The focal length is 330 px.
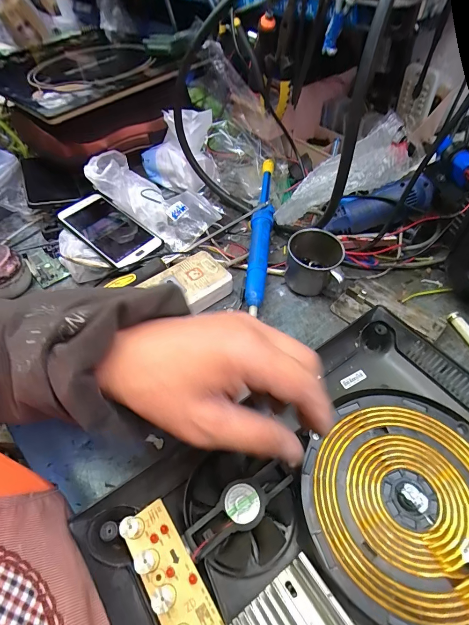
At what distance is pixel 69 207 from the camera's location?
497 mm

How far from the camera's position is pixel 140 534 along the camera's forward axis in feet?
0.849

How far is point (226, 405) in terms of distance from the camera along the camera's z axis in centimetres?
19.1

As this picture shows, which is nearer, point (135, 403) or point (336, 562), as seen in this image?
point (135, 403)

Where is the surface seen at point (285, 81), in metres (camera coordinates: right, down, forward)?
(0.072, -0.327, 0.469)

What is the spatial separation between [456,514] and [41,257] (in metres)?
0.574

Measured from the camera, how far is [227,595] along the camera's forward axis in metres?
0.258

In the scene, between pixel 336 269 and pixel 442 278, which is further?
pixel 442 278

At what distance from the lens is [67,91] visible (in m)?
0.432

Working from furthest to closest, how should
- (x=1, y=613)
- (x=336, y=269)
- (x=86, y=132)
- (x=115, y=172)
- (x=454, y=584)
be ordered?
(x=86, y=132) → (x=115, y=172) → (x=336, y=269) → (x=454, y=584) → (x=1, y=613)

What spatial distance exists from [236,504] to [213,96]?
0.635m

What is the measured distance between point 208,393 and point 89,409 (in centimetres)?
6.9

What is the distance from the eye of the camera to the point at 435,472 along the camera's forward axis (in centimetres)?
27.3

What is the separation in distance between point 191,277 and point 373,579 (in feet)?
1.134

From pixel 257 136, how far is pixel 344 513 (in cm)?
57.8

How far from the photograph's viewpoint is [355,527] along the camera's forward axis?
0.251m

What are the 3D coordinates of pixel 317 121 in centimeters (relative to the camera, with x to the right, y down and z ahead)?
(15.8, -36.3, 63.1)

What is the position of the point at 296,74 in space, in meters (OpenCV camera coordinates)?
(0.088, -0.336, 0.469)

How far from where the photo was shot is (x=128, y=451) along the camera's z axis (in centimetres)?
32.8

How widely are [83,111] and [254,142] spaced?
293 millimetres

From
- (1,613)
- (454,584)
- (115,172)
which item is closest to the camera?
(1,613)

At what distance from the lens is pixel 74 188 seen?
577 mm

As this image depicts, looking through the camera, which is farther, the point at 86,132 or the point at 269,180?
the point at 269,180
